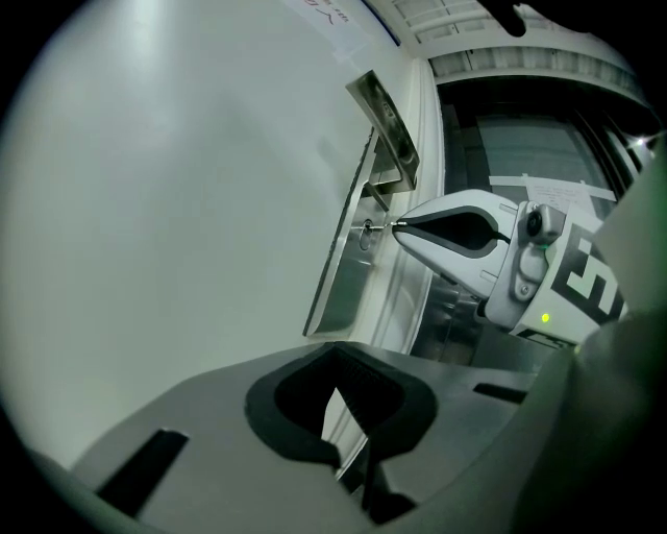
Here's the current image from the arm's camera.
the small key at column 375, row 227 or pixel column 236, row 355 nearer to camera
pixel column 236, row 355

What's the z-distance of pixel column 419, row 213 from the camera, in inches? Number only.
5

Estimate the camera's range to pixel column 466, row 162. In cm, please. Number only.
43

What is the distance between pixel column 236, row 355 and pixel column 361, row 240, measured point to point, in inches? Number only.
7

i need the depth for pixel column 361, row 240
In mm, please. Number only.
176

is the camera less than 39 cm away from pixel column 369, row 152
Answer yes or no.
yes

